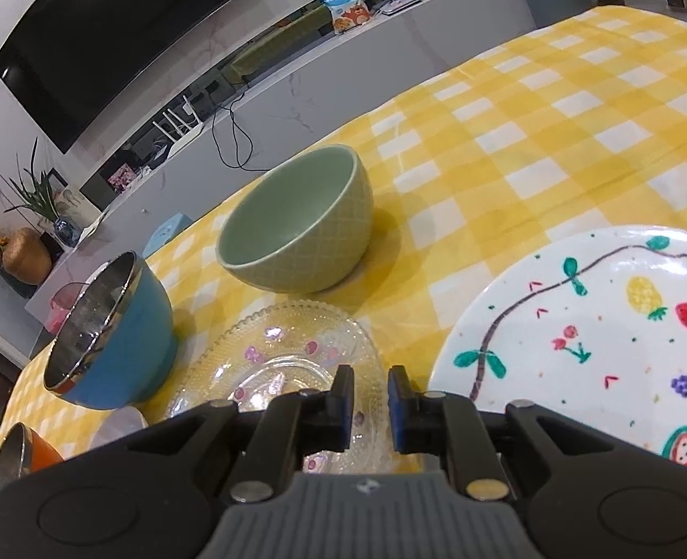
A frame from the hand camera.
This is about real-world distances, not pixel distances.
point (133,114) to point (330,213) dist = 1874 millimeters
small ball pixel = not in the image
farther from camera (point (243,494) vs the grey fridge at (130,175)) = no grey fridge visible
which farther point (436,153) or point (257,43) = point (257,43)
white fruit plate position in the image = (629,341)
the wall TV at (113,30) camera range = 1240 millimeters
